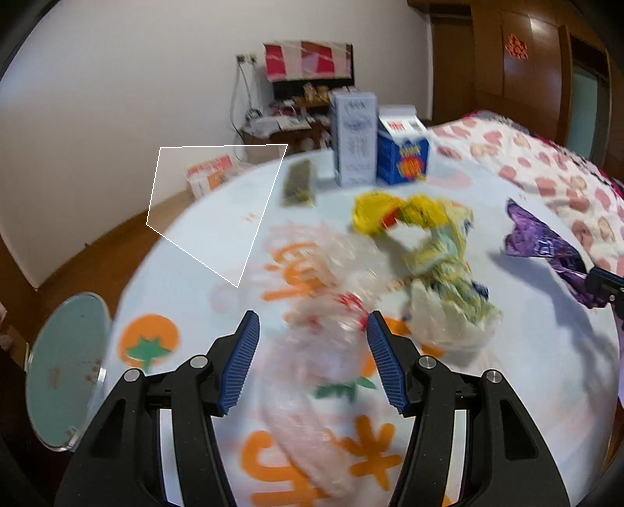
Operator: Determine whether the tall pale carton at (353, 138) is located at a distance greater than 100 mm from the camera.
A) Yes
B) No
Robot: A
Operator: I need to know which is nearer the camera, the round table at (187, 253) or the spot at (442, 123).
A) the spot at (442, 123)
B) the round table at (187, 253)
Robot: B
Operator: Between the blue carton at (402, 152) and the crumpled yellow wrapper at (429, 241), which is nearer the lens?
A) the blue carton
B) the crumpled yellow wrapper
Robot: B
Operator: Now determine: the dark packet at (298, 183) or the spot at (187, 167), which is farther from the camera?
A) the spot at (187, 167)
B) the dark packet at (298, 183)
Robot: A
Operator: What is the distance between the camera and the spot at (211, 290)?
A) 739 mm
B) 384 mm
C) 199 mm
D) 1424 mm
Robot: C
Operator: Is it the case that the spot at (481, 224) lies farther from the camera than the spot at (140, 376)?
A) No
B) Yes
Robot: B
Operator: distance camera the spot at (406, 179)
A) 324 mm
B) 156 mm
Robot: A
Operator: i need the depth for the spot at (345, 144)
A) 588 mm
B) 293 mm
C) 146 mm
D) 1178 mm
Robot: B
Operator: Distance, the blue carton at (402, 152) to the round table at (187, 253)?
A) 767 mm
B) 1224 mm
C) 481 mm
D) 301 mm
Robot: D
